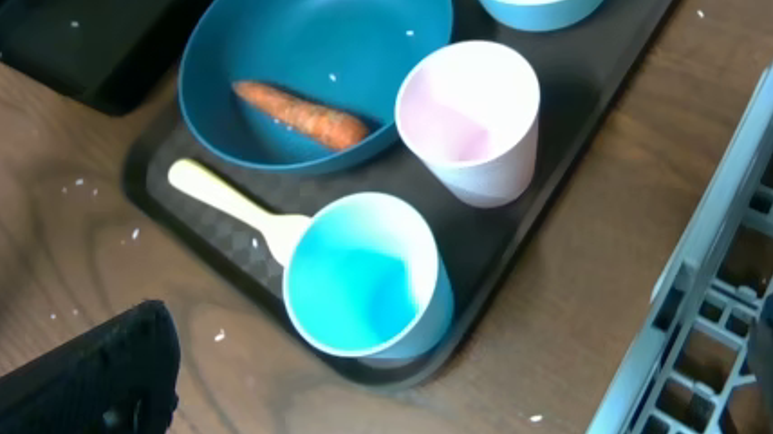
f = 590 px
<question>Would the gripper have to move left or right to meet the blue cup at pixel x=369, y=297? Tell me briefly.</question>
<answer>Looks like left.</answer>
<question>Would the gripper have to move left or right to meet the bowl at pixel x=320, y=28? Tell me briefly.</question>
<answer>Looks like left.</answer>
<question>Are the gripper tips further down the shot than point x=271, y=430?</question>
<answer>No.</answer>
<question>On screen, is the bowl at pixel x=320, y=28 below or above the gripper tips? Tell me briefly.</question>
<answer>In the picture, the bowl at pixel x=320, y=28 is above the gripper tips.</answer>
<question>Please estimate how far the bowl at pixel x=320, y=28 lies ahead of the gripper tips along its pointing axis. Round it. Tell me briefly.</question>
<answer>Around 39 centimetres forward.</answer>
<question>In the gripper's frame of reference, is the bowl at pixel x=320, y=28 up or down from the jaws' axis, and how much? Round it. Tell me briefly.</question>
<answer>It's 5 centimetres down.</answer>
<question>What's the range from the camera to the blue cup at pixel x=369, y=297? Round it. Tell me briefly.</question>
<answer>It's about 34 centimetres away.</answer>
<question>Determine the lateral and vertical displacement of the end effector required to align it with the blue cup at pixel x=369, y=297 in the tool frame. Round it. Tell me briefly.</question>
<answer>Go 5 centimetres left and 15 centimetres down.</answer>
